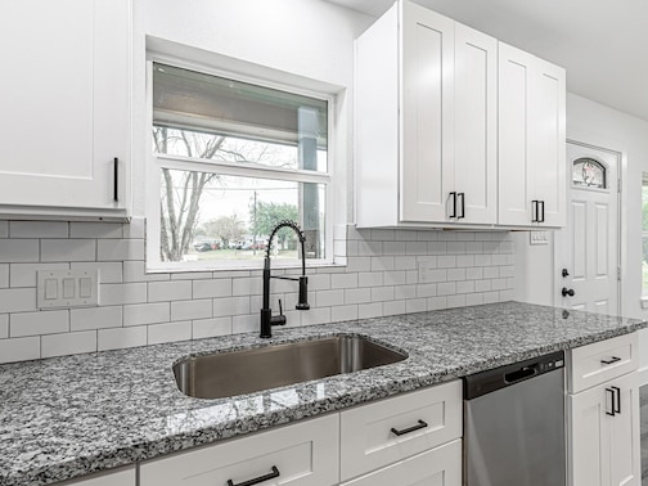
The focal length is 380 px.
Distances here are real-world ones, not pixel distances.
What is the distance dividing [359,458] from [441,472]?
340mm

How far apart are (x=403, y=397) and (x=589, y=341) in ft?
3.35

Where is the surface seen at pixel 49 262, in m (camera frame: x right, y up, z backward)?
(-0.91, -0.07, -1.23)

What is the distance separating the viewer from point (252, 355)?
144 cm

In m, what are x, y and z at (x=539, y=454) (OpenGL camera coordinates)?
(0.80, -0.79, -1.45)

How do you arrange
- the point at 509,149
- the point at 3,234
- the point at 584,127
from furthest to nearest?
1. the point at 584,127
2. the point at 509,149
3. the point at 3,234

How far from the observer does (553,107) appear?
2125mm

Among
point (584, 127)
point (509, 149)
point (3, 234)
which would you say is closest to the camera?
point (3, 234)

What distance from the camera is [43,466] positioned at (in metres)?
0.66

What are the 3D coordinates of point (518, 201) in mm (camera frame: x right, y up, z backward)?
(999, 216, -1983)

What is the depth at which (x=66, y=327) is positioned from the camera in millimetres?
1253

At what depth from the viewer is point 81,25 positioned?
98 centimetres

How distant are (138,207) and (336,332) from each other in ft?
3.08

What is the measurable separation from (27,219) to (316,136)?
1.28m

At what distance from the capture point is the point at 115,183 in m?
1.02

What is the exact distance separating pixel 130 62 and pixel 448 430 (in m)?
1.46

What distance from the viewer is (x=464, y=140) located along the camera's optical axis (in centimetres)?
178

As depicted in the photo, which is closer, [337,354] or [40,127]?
[40,127]

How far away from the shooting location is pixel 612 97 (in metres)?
3.13

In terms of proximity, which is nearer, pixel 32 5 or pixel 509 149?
pixel 32 5

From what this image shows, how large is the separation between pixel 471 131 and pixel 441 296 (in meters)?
0.91

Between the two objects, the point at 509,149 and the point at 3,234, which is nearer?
the point at 3,234

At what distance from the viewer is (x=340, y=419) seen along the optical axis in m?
1.00
